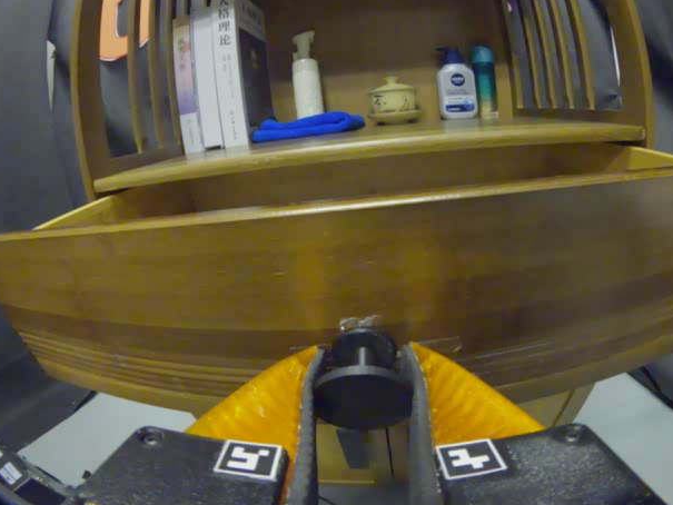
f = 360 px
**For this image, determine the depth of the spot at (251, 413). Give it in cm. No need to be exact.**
Around 10 cm

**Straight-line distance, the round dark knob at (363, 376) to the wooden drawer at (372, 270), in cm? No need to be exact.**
Around 5 cm

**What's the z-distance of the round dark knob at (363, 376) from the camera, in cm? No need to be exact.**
Around 11 cm

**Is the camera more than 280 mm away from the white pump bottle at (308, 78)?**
Yes

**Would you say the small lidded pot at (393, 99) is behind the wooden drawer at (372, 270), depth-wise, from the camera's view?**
Yes

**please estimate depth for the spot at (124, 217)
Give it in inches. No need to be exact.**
Around 13 in

